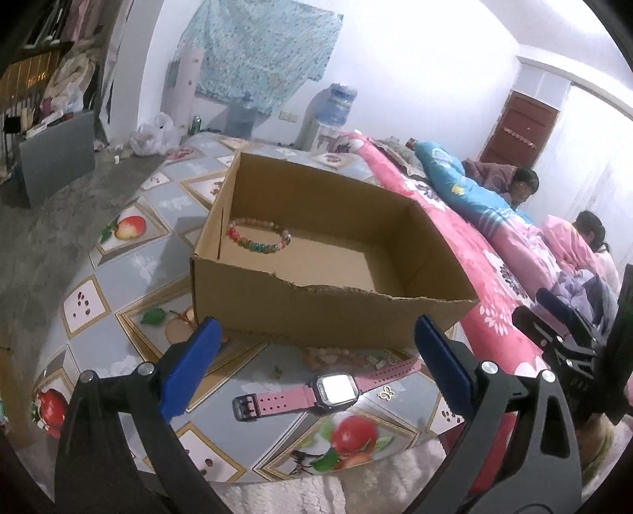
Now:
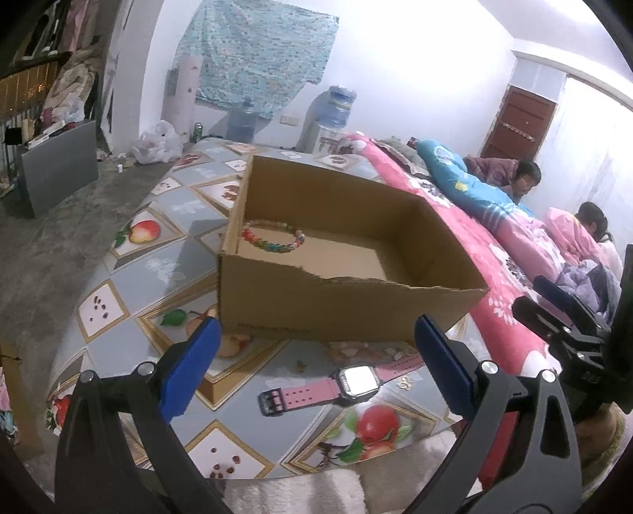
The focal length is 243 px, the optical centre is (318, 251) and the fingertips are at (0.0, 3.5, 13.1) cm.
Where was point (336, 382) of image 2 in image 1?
[313, 390]
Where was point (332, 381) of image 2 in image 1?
[308, 389]
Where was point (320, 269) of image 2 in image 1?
[296, 276]
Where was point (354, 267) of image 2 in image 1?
[340, 271]
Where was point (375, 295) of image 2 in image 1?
[355, 304]
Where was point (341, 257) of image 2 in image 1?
[327, 260]
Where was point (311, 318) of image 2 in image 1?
[288, 324]
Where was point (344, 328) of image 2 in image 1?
[324, 334]
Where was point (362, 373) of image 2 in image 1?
[340, 381]
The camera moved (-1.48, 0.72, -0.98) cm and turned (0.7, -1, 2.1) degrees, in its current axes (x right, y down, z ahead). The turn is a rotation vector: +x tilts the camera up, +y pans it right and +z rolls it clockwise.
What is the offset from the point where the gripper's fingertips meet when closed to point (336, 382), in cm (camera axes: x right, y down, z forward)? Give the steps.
In image 1: (313, 390)
Lens distortion: too large to triangulate
Depth by eye ≈ 22.0 cm
Right of the camera ≈ 1.8 cm
Down from the camera ≈ 13.2 cm
From the fingertips = (right, down, depth) - fingertips = (1.8, 13.2, 22.0) - (0.0, 3.5, 13.1) = (1.8, 9.7, 8.9) cm
Would closing now pinch that exact spot? no
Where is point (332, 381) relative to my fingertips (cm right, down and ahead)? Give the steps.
In image 1: (308, 389)
Lens distortion: too large to triangulate
Depth by eye ≈ 21.9 cm
Right of the camera ≈ 1.4 cm
Down from the camera ≈ 13.0 cm
From the fingertips = (right, down, depth) - fingertips = (1.4, 13.0, 21.9) - (0.0, 3.5, 13.1) = (1.4, 9.5, 8.8) cm
Would closing now pinch that exact spot? no
